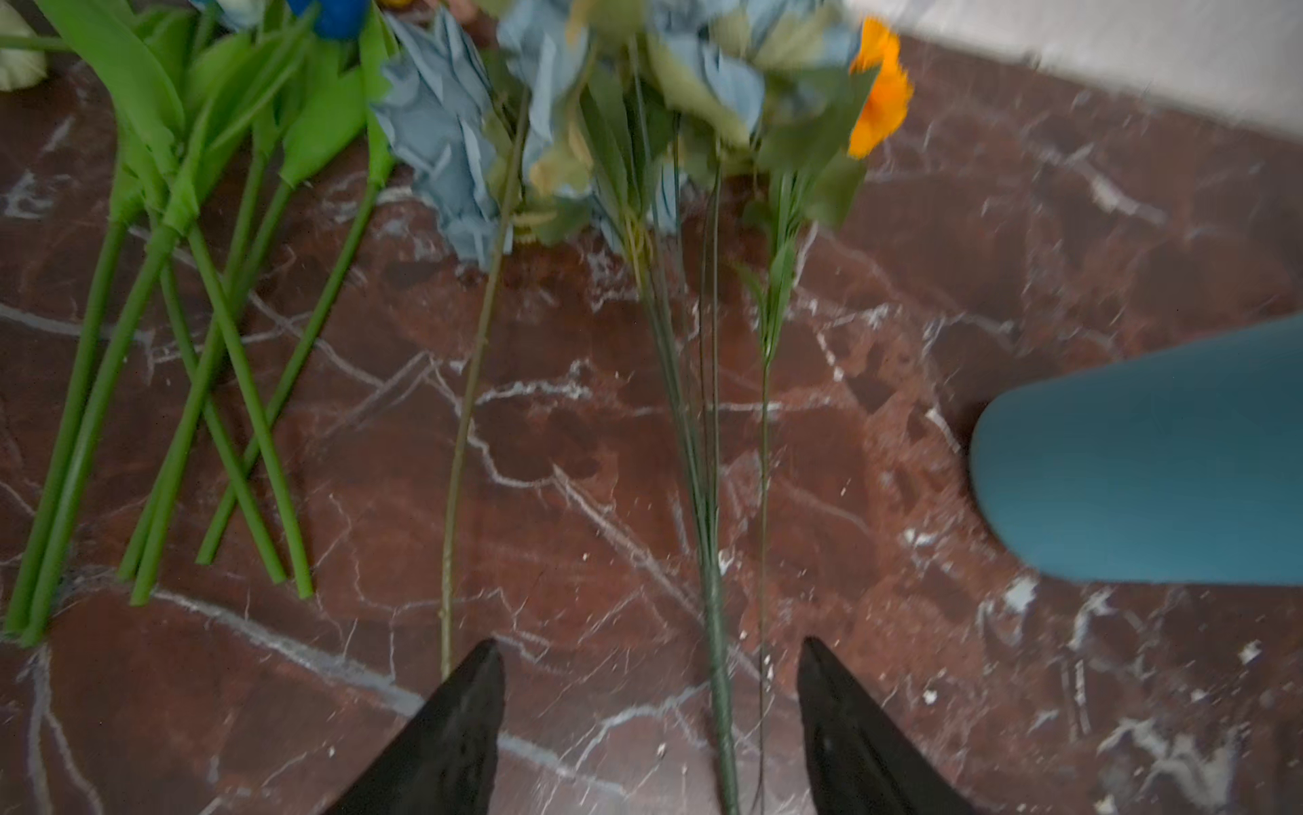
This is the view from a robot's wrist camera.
Question: To bring the orange marigold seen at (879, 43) to the middle of the view, should the viewport pan left or right?
(A) left
(B) right
Answer: B

Question: A guess about which side of the leaf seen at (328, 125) the orange marigold is on turned out correct. Which side was guessed, left or right?
(A) left
(B) right
Answer: B

Question: If a pointer landed on the leaf when it was meant for the blue vase, which direction would correct it, right or left?
(A) left
(B) right
Answer: B

Question: Suppose the blue vase and a cup placed at the exact middle of the image trade positions. Which way does the blue vase travel, right or left?
(A) left
(B) right
Answer: A

